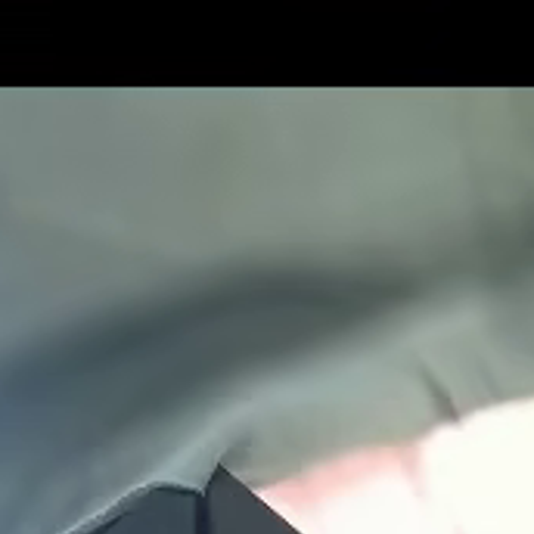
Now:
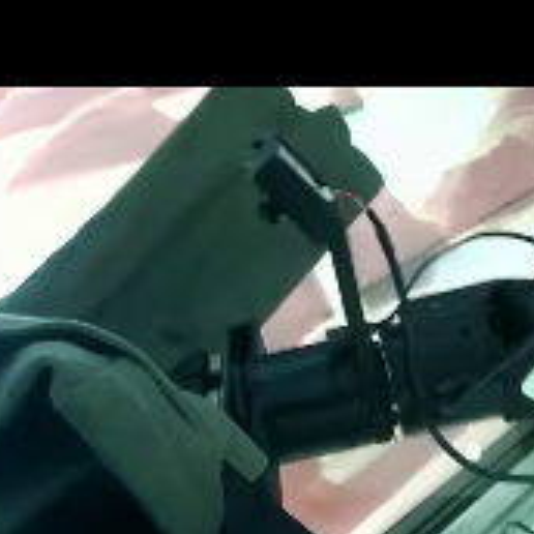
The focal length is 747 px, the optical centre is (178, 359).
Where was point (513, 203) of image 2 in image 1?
out of view
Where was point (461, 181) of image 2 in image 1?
out of view
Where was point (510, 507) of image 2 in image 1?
out of view
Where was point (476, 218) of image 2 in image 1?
out of view
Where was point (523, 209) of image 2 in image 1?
out of view
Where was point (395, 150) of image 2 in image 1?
out of view
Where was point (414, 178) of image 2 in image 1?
out of view
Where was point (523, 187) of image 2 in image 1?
out of view
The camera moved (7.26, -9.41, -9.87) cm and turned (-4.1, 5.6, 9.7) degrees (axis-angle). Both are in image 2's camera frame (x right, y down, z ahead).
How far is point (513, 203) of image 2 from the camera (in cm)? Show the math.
Same point in image 1: out of view, so can't triangulate
Depth ≈ 67.7 cm
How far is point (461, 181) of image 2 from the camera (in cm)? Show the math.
Same point in image 1: out of view, so can't triangulate
Depth ≈ 64.9 cm
